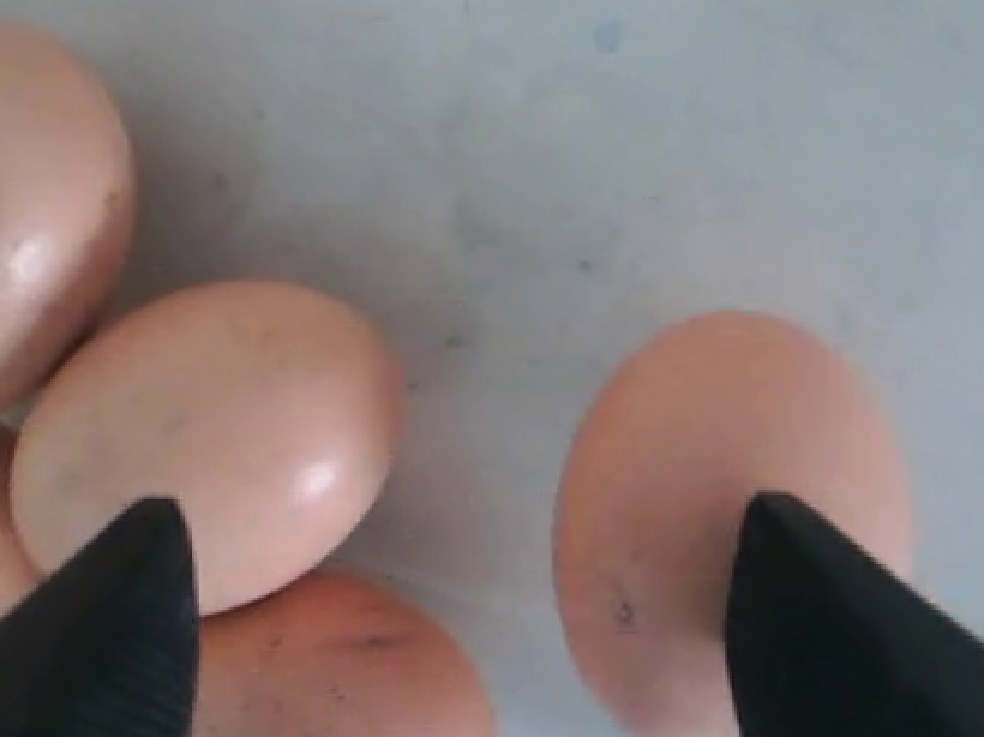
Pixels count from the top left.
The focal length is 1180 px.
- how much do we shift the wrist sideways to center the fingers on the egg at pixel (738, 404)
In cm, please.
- Right: 3.0 centimetres
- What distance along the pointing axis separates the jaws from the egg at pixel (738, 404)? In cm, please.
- 1.5 centimetres
